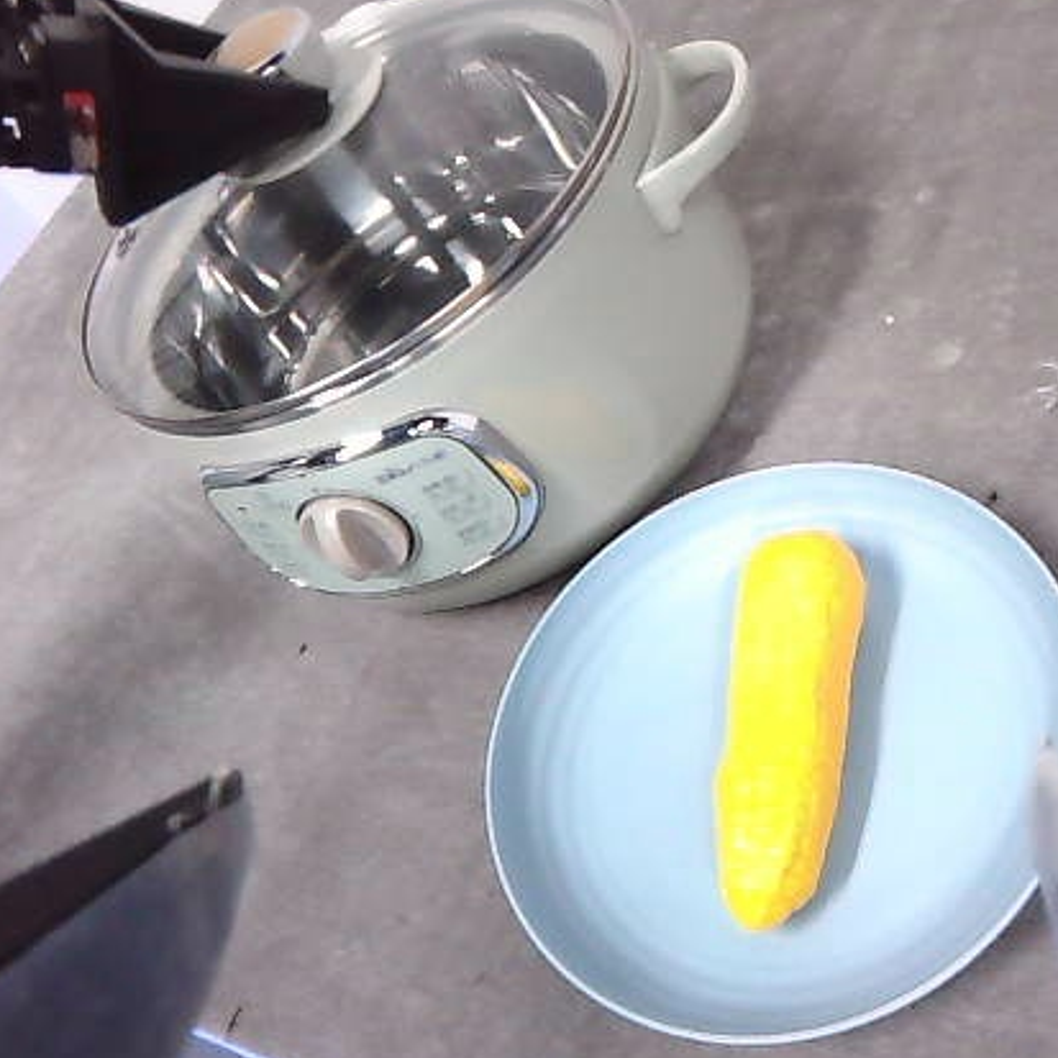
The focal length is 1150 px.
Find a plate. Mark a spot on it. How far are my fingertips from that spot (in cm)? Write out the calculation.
Where the fingertips would meet: pixel (647, 800), depth ≈ 13.4 cm
Plate: pixel (972, 672), depth ≈ 36.7 cm
Forward = object depth − fingertip depth = 36.7 − 13.4 = 23.3 cm
Right of the fingertips ≈ 10.3 cm
Down from the fingertips ≈ 0.4 cm
Straight-line distance = √(forward² + right² + down²) = √(23.3² + 10.3² + 0.4²) = 25.5 cm
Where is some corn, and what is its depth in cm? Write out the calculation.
Pixel: (800, 600)
Edge pixels: (758, 929), (810, 530)
Apparent size = √((810 − 758)² + (929 − 530)²) = 402 px
True size ≈ 12.8 cm
Depth = focal length × true size / apparent size = 1150 × 12.8 / 402 = 36.6 cm
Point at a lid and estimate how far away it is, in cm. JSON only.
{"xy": [254, 301], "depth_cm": 50.5}
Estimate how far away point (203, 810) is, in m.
0.115
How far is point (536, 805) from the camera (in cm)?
39.6
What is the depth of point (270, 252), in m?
0.505
